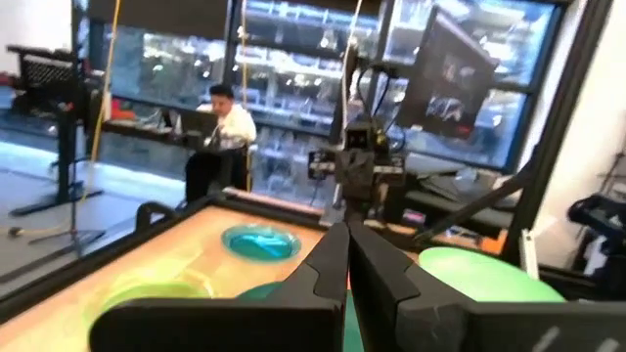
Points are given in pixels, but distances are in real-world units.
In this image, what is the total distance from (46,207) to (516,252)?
3.152 meters

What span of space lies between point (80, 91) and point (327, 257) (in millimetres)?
2612

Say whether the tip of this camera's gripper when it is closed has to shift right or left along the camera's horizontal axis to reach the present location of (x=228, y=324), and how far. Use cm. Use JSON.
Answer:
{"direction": "left", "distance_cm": 2.0}

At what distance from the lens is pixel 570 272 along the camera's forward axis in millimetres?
740

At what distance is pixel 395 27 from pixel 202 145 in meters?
2.035

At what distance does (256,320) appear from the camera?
0.115ft

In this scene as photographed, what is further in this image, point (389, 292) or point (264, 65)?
point (264, 65)

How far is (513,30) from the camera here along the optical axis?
9.297 ft

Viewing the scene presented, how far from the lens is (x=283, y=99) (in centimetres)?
332.1

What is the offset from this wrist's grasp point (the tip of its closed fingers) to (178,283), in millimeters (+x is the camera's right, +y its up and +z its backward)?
(-211, -133, -350)

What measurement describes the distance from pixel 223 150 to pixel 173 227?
62.85 inches

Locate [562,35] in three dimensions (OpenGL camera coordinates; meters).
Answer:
(2.120, 1.229, -2.685)

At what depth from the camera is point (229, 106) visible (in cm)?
230.3

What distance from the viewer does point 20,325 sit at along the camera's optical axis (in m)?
0.341

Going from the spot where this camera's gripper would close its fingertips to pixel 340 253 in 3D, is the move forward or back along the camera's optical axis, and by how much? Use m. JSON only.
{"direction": "back", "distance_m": 0.031}

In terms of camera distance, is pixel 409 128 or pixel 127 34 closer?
pixel 409 128

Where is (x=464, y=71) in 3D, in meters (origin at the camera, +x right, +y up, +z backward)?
(0.547, 0.395, -1.160)

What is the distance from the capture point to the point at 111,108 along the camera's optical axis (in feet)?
7.832

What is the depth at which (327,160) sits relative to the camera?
1.999ft

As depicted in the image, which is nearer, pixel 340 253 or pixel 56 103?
pixel 340 253

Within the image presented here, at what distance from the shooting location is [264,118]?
339.0cm

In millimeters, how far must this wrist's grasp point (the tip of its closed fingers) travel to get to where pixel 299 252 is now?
542

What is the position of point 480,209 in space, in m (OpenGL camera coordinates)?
(0.362, -0.068, -0.691)

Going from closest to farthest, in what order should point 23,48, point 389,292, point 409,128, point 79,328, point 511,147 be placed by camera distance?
1. point 389,292
2. point 79,328
3. point 409,128
4. point 23,48
5. point 511,147

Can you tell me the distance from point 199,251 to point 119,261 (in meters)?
0.122

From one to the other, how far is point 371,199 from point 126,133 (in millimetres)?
2039

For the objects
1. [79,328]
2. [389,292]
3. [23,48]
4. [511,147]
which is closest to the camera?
[389,292]
